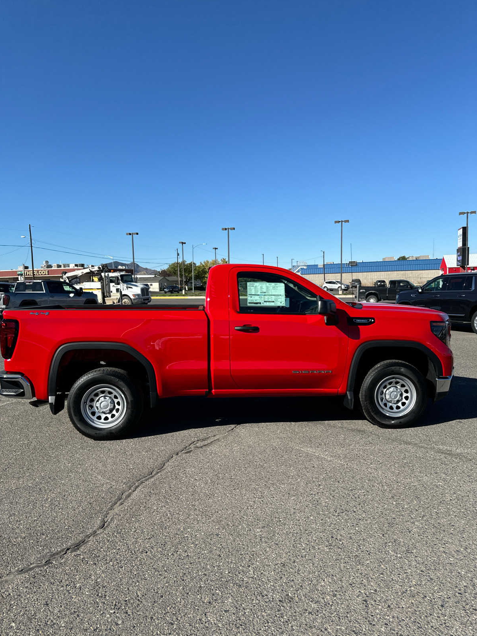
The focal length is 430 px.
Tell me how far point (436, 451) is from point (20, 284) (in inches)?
768

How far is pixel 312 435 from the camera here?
16.2 ft

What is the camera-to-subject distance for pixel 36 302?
1886cm

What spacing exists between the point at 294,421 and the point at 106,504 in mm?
2736

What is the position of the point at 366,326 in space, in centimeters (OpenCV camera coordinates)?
(150, 10, 505)

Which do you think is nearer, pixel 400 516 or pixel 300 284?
pixel 400 516

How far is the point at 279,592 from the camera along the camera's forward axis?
242cm

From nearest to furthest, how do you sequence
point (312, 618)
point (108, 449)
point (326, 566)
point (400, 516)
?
point (312, 618) < point (326, 566) < point (400, 516) < point (108, 449)

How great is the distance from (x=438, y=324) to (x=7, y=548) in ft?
15.8

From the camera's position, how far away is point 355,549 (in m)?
2.81

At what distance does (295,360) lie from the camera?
4918mm

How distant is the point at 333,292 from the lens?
2236 inches

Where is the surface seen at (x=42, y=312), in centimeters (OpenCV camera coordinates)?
(-219, -6, 481)

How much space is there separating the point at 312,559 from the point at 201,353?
100 inches

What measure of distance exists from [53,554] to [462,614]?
2429 millimetres

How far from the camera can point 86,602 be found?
236 cm

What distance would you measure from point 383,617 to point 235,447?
8.14ft

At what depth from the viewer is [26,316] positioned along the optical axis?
479 cm

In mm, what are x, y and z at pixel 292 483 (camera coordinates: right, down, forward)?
(471, 1435, 3737)

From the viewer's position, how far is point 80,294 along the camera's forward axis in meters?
20.8

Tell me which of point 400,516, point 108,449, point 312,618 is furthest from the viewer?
point 108,449

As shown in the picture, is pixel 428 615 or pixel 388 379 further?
pixel 388 379

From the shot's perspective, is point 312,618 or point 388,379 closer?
point 312,618
